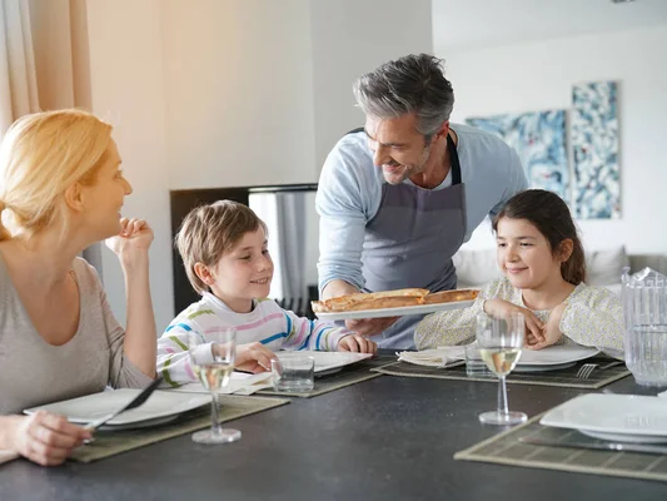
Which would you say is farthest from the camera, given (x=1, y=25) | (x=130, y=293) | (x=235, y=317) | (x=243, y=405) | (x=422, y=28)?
(x=422, y=28)

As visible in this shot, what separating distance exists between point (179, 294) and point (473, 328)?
1886mm

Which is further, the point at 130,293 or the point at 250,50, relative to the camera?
the point at 250,50

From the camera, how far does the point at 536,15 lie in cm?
689

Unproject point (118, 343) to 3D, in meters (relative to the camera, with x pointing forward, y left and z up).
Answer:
(1.98, 0.45, -0.20)

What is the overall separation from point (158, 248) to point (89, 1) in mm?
1024

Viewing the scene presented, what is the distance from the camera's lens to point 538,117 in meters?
7.93

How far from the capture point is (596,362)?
6.81 ft

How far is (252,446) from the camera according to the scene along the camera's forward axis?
1385 mm

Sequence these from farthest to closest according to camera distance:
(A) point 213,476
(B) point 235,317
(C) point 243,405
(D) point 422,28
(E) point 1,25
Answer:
(D) point 422,28 > (E) point 1,25 > (B) point 235,317 > (C) point 243,405 > (A) point 213,476

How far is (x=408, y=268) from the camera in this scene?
2781 mm

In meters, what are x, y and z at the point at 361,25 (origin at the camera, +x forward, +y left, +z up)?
(3.94, -0.12, 0.94)

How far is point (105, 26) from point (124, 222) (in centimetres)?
183

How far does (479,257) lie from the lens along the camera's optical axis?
765cm

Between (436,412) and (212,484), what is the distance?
1.65ft

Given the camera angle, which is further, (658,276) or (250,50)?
(250,50)

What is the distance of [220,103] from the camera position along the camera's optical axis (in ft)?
12.8

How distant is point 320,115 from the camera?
3734 mm

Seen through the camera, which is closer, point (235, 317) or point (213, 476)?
point (213, 476)

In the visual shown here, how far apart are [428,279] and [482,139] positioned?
0.45 metres

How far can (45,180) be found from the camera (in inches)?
67.3

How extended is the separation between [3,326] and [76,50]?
2.05m

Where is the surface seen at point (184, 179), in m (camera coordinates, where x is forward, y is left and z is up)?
(3.98, 0.63, 0.30)
